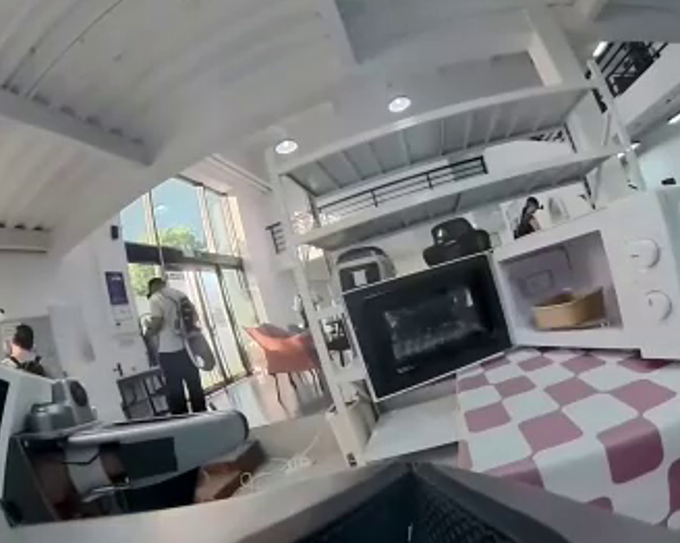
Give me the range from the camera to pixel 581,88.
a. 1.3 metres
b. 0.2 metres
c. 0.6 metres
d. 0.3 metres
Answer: a
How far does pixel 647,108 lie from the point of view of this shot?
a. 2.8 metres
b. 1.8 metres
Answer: a
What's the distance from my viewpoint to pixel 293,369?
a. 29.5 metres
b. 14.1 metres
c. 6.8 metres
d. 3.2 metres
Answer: d
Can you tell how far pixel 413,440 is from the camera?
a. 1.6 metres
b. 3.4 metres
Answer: a
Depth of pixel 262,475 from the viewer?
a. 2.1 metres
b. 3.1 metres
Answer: a
